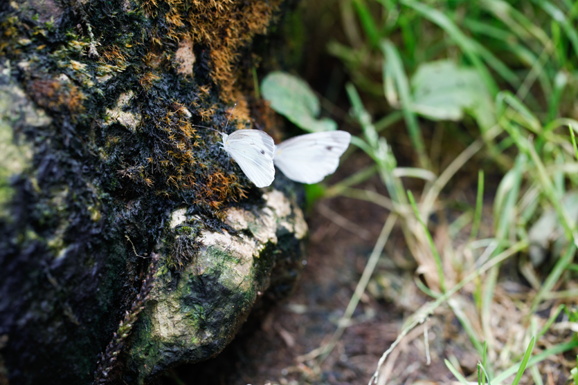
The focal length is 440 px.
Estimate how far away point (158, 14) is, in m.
0.15
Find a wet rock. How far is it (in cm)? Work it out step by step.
Pixel: (218, 285)
Edges: (128, 377), (295, 205)
Size in the image = √((295 − 128)² + (377 − 205)²) = 240 px
Real size ≈ 7.8 cm
Distance = focal length × real size ÷ size in the image = 440 × 7.8 ÷ 240 = 14.3 cm
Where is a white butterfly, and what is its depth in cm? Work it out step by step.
Pixel: (311, 155)
Edges: (277, 166), (350, 139)
Size in the image = √((350 − 277)² + (166 − 139)²) = 78 px
Real size ≈ 3.1 cm
Distance = focal length × real size ÷ size in the image = 440 × 3.1 ÷ 78 = 17.5 cm
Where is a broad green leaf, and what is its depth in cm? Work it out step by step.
Pixel: (451, 93)
Edges: (412, 78), (493, 110)
Size in the image = √((493 − 412)² + (110 − 78)²) = 87 px
Real size ≈ 4.7 cm
Distance = focal length × real size ÷ size in the image = 440 × 4.7 ÷ 87 = 23.8 cm
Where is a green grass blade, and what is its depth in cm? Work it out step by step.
Pixel: (404, 98)
Edges: (385, 40), (426, 167)
Size in the image = √((426 − 385)² + (167 − 40)²) = 133 px
Real size ≈ 7.2 cm
Distance = focal length × real size ÷ size in the image = 440 × 7.2 ÷ 133 = 23.8 cm
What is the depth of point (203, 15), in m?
0.15
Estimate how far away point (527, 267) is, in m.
0.22
